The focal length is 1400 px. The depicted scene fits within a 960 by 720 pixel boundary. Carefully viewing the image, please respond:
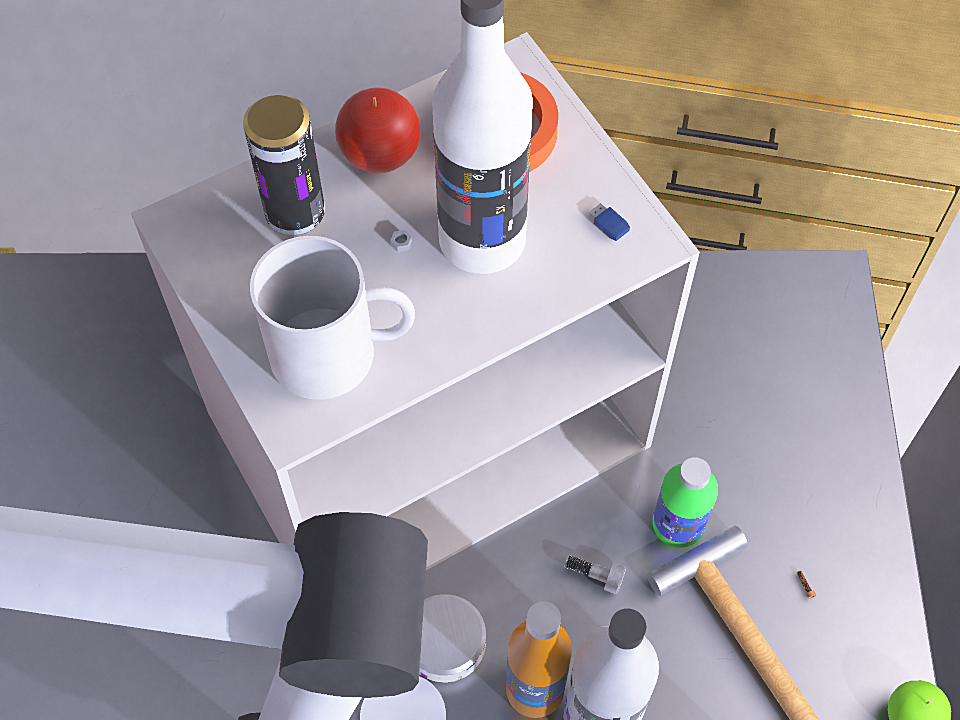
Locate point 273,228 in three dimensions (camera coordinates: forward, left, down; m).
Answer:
(1.221, 0.180, -0.114)

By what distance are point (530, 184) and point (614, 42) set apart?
3.032 ft

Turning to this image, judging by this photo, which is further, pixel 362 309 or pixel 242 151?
pixel 242 151

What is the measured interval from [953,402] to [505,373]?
90.0 cm

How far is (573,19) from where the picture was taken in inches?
83.64

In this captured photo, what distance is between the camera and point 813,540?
1.514m

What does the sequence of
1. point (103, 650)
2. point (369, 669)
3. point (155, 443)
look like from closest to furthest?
point (369, 669)
point (103, 650)
point (155, 443)

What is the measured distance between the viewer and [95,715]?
1.425m

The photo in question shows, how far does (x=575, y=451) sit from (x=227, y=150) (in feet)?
5.200

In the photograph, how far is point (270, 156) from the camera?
1.120 meters

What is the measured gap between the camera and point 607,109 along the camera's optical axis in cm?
215.9

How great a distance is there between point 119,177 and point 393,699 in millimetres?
1742

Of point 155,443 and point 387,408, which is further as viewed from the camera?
point 155,443

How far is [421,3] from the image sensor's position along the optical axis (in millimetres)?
3098

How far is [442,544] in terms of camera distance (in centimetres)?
150.3

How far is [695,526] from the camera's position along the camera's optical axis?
145.9cm

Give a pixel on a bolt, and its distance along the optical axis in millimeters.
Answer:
(599, 572), 1473 millimeters

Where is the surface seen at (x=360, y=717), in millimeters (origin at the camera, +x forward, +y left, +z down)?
(1419, 121, 362)
